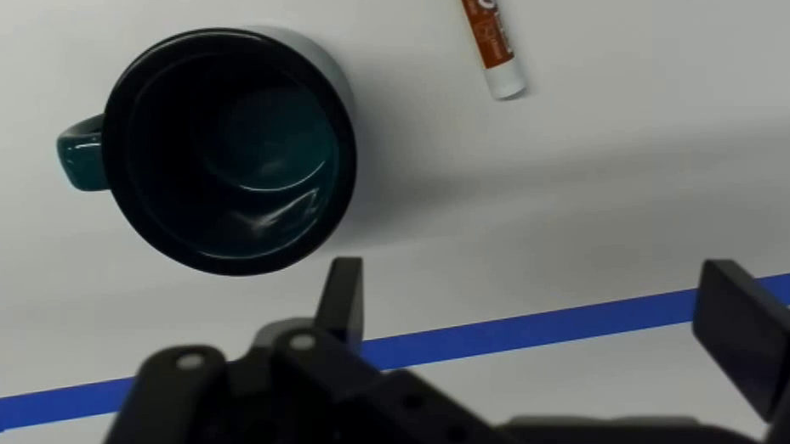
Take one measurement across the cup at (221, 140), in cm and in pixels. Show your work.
Real span ~ 10.3 cm
Endpoints: (137, 57), (323, 240)
Span in the image = sqrt((323 - 137)**2 + (240 - 57)**2) = 261 px
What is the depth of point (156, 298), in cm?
37.6
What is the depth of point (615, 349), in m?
0.408
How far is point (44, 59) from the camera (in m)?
0.324
